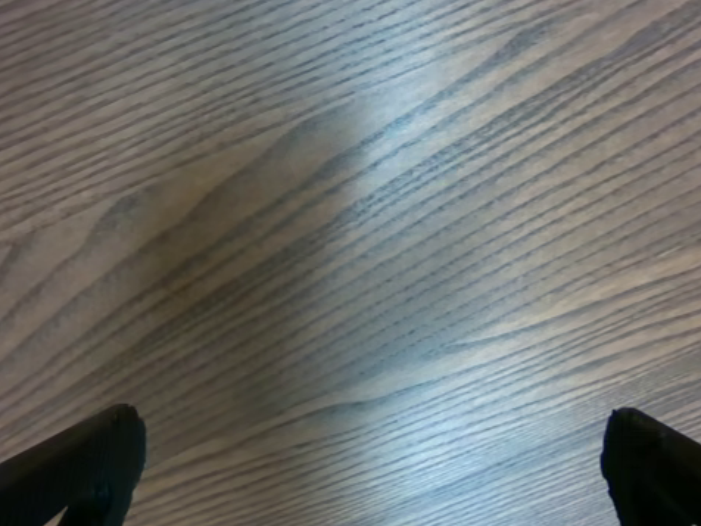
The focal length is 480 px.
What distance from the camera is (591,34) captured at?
0.195 meters

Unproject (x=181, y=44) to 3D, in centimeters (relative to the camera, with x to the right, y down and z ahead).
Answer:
(-6.6, -8.6, 19.1)

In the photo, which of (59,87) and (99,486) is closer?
(99,486)

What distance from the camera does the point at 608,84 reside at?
0.200 m

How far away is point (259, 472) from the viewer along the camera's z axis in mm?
239

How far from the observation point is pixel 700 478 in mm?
66

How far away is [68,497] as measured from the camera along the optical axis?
0.077m

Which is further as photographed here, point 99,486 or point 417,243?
point 417,243

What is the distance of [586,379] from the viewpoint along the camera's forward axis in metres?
0.234

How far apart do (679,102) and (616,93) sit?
30 mm

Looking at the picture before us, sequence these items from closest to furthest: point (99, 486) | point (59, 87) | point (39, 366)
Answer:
1. point (99, 486)
2. point (59, 87)
3. point (39, 366)

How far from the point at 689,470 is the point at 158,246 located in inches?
7.83

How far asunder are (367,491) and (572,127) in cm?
20.1

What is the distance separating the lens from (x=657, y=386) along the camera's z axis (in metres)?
0.236

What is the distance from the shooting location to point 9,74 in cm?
19.2

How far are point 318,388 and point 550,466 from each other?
13.0 cm

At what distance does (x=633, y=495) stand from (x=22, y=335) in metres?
0.238

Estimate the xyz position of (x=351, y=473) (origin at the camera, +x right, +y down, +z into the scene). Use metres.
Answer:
(0.001, 0.106, 0.241)

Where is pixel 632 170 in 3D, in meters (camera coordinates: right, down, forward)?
(0.128, -0.042, 0.209)

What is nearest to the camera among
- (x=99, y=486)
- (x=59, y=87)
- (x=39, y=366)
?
(x=99, y=486)

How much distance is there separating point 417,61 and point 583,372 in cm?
16.8

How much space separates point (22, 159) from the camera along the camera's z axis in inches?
7.87

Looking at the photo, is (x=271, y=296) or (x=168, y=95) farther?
(x=271, y=296)
